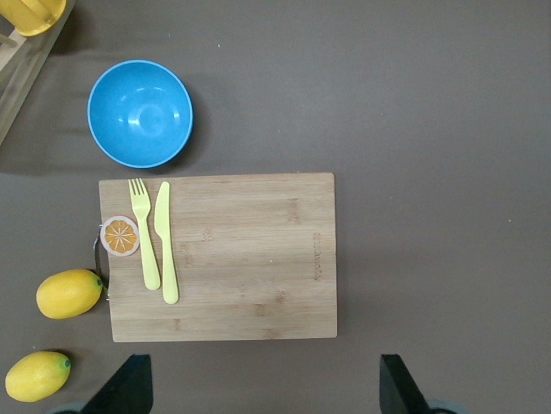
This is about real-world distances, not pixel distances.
Can you measure point (265, 392) to point (176, 378)? A rough figure will do.

~137 mm.

What's the camera depth reading for point (545, 394)? A rough figure will do.

~557 mm.

Where along the depth axis is point (237, 277), counting from the camera? A rough figure will do.

~553 mm.

